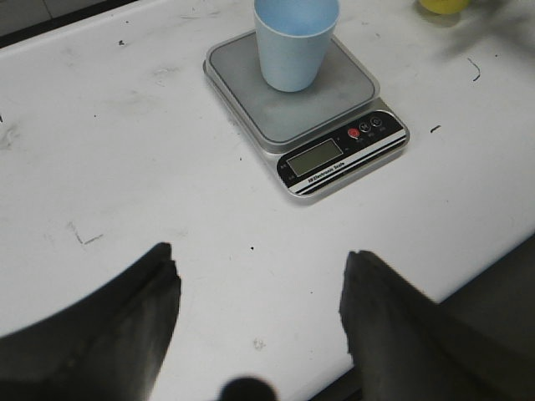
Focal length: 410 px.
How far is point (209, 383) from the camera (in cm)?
31.9
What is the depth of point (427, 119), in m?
0.45
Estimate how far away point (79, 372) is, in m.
0.07
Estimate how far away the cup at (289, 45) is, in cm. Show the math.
Actual size ~ 6.4 cm
Opposite edges: (257, 45), (328, 45)
Apparent size = 328 - 257 = 71 px
Distance from the camera = focal length * actual size / apparent size = 410 * 6.4 / 71 = 37.0 cm
